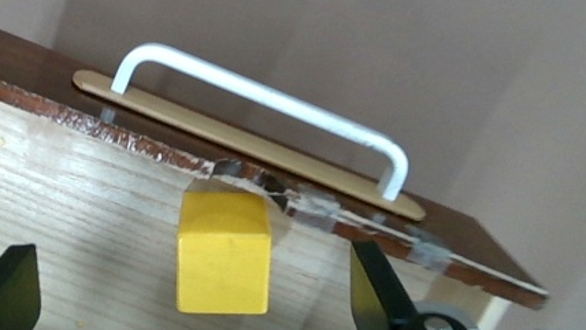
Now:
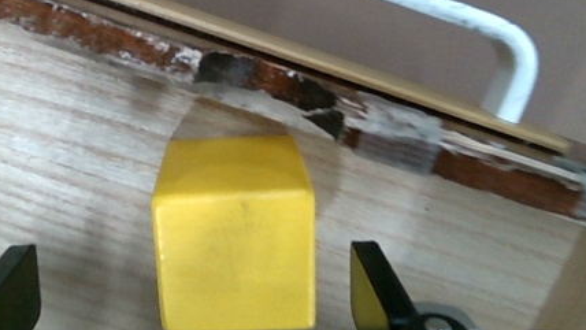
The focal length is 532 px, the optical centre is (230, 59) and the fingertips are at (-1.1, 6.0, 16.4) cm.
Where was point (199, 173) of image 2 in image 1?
[204, 218]
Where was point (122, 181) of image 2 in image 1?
[152, 215]
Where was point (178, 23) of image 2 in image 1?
[200, 137]
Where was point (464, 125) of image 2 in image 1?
[359, 203]
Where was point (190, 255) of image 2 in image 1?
[197, 267]
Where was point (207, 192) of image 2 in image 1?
[210, 231]
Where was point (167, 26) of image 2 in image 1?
[194, 139]
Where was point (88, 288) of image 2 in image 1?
[122, 281]
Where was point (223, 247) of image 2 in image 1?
[216, 264]
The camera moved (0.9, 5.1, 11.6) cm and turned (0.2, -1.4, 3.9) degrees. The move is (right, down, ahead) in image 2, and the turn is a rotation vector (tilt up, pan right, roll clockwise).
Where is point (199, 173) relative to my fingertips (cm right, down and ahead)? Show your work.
Match in image 1: (204, 218)
Lens distortion: small
Corrected for the turn = (204, 218) rotated by (-0.2, 1.4, -3.9) degrees = (228, 221)
Parallax in y = 221 - 173 = 48 px
Pixels from centre = 221 - 59 = 162 px
Depth = (focal length * move down - pixels from centre * move ahead) / parallax = (532 * 5.1 - 162 * 11.6) / 48 = (2713.2 - 1879.2) / 48 = 834 / 48 = 17.4 cm
Right of the camera = (x - centre x) * depth / focal length = (199 - 230) * 17.4 / 532 = -1.0 cm
Down from the camera = (y - centre y) * depth / focal length = (173 - 59) * 17.4 / 532 = 3.7 cm
From the fingertips = (right, down, depth) - fingertips = (-1.0, 3.7, 17.4) - (-1.1, 6.0, 16.4) = (0.1, -2.3, 1.0) cm
If I closed now, would that point be between the fingertips? no
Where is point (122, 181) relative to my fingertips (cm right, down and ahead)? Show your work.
Match in image 1: (152, 215)
Lens distortion: small
Corrected for the turn = (152, 215) rotated by (-0.2, 1.4, -3.9) degrees = (176, 221)
Parallax in x = 176 - 122 = 54 px
Pixels from centre = 176 - 230 = -54 px
Depth = (focal length * move right - pixels from centre * move ahead) / parallax = (532 * 0.9 - (-54) * 11.6) / 54 = (478.8 - (-626.4)) / 54 = 1105.2 / 54 = 20.5 cm
Right of the camera = (x - centre x) * depth / focal length = (122 - 230) * 20.5 / 532 = -4.2 cm
Down from the camera = (y - centre y) * depth / focal length = (181 - 59) * 20.5 / 532 = 4.7 cm
From the fingertips = (right, down, depth) - fingertips = (-4.2, 4.7, 20.5) - (-1.1, 6.0, 16.4) = (-3.1, -1.3, 4.1) cm
If I closed now, would that point be between the fingertips? no
